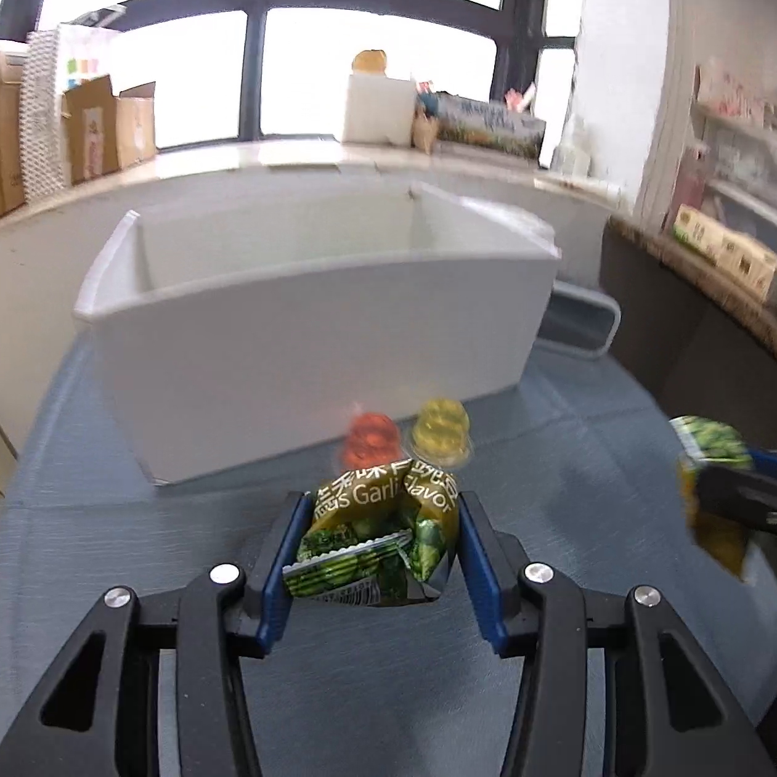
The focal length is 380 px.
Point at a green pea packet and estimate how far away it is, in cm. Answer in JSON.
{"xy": [381, 539], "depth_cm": 9.8}
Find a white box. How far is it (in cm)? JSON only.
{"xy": [254, 316], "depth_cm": 16.1}
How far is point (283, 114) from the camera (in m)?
0.754
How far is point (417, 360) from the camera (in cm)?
22.9
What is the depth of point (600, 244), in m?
0.611
